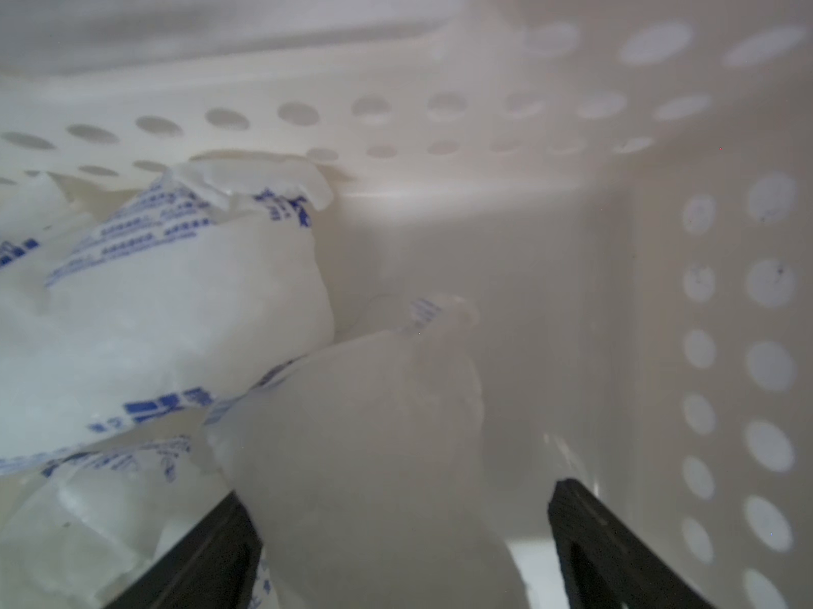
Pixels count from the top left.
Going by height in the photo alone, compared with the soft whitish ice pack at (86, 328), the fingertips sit lower.
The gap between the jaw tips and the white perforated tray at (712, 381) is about 3.2 in.
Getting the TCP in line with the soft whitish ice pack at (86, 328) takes 2.9 in left and 1.9 in up.
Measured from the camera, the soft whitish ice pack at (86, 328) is 3.1 in away.
